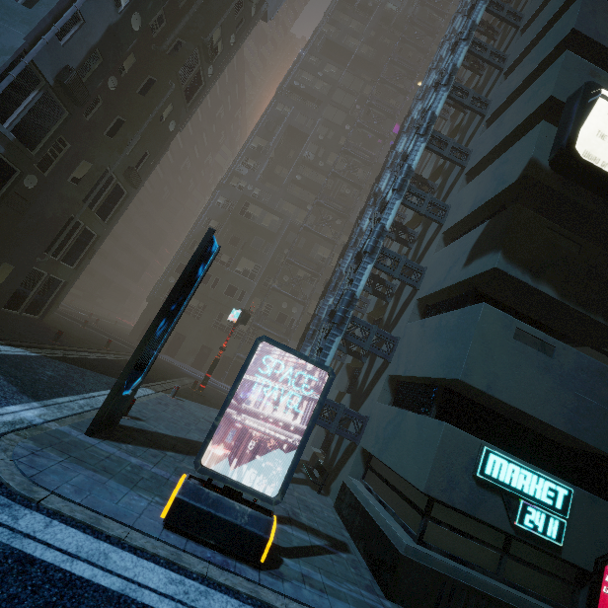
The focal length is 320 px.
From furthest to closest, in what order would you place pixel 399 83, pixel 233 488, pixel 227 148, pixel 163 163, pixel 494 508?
pixel 227 148, pixel 163 163, pixel 399 83, pixel 494 508, pixel 233 488

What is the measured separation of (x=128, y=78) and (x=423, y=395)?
2057cm

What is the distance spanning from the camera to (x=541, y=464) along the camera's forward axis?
8477 mm

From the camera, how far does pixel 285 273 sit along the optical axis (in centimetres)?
3561

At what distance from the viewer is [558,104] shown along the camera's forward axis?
370 inches

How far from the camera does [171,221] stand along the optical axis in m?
56.9

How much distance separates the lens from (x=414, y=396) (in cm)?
966

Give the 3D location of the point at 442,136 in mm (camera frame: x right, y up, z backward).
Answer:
(5955, 7186, -13510)

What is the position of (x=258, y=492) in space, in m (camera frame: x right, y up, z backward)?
(-0.79, -3.24, -5.46)

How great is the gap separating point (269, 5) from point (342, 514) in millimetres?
36529

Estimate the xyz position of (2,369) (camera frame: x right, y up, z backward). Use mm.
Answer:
(-7901, -1720, -8307)

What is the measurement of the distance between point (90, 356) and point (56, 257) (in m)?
5.43

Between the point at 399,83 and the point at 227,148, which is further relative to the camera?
the point at 227,148

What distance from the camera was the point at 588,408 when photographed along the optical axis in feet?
24.6

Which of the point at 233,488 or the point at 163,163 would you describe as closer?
the point at 233,488

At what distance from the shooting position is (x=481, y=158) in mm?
12212

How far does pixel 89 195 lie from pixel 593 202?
66.7 feet

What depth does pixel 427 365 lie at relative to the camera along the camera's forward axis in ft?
28.6

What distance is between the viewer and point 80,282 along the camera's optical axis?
4360 cm

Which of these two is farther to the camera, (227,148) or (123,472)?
(227,148)

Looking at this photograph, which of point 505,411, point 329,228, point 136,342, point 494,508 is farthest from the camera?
point 329,228

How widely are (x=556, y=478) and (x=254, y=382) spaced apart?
28.7m

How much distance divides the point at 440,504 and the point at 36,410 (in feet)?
29.9
